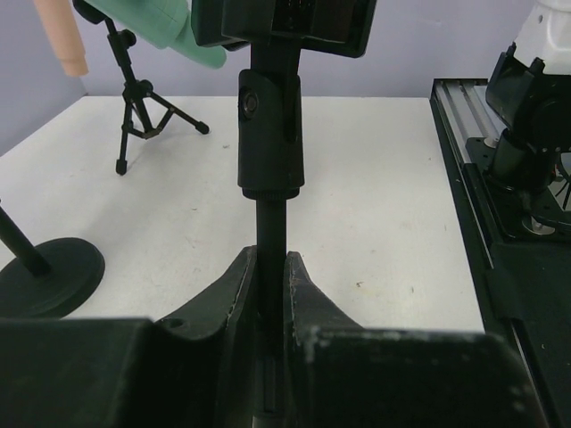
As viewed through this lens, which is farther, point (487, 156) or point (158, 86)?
point (158, 86)

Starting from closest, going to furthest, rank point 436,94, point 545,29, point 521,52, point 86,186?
point 545,29
point 521,52
point 86,186
point 436,94

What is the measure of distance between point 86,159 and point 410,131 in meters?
0.51

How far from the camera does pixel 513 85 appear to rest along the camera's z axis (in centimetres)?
33.6

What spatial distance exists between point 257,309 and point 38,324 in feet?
0.32

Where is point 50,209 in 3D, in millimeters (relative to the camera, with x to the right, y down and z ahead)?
(-310, -11, 461)

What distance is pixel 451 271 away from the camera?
0.34 m

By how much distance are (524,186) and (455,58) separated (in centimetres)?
33.7

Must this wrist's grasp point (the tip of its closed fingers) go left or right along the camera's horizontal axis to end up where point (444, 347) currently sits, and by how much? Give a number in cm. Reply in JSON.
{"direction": "right", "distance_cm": 2.0}

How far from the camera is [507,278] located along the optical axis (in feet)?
1.09

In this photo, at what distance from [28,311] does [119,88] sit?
0.59 m

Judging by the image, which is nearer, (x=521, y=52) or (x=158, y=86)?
(x=521, y=52)

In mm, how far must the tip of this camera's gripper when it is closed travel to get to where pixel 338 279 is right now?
209

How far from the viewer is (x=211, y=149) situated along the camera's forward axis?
543mm

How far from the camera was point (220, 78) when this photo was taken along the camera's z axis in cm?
71.3

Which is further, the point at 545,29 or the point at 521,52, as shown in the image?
the point at 521,52

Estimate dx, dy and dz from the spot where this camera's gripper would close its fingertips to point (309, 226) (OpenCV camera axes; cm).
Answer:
(3.4, -0.7, 25.3)

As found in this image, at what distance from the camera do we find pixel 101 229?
42.5cm

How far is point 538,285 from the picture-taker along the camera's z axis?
0.32 meters

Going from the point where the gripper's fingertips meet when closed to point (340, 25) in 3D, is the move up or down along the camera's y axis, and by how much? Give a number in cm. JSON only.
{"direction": "up", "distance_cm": 7.4}

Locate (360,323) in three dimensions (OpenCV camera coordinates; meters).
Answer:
(0.068, 0.093, 0.309)

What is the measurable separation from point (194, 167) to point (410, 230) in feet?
1.01

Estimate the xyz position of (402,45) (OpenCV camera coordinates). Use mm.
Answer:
(213, -308, 622)

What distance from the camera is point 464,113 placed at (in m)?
0.57

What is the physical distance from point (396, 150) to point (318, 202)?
16.0 centimetres

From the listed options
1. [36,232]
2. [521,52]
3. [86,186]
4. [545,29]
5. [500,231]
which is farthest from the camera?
[86,186]

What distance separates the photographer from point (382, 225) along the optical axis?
39.6cm
